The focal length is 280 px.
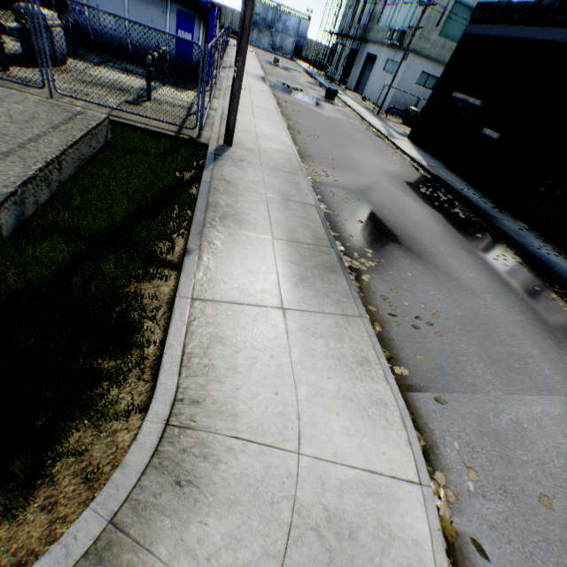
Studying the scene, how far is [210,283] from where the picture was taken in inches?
166

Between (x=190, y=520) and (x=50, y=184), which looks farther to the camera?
(x=50, y=184)

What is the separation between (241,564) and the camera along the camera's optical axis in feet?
7.06

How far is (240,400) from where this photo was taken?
10.1ft

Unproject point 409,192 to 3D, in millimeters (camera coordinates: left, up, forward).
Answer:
(-5038, 3624, 11312)

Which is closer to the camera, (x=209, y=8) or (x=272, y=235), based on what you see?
(x=272, y=235)

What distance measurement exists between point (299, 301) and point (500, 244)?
30.2ft

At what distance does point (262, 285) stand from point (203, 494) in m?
2.77

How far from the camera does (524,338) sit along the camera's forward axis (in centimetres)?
592

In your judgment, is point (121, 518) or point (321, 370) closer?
point (121, 518)

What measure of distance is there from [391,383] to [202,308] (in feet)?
8.98

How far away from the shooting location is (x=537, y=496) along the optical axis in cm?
345

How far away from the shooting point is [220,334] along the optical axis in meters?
3.61

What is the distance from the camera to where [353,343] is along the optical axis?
416 centimetres

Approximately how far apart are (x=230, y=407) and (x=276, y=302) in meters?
1.75

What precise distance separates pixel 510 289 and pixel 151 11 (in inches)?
674

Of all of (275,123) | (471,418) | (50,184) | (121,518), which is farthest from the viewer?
(275,123)

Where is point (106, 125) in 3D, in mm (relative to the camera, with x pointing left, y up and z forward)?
(4030, 3606, 6465)

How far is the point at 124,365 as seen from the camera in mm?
3094

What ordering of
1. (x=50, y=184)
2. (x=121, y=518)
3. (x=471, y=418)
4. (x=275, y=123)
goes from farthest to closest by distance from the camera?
(x=275, y=123) → (x=50, y=184) → (x=471, y=418) → (x=121, y=518)

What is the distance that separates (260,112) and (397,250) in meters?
10.0

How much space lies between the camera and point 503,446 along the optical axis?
12.6 feet

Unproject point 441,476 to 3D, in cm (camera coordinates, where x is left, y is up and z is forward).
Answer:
(-183, -223, 329)
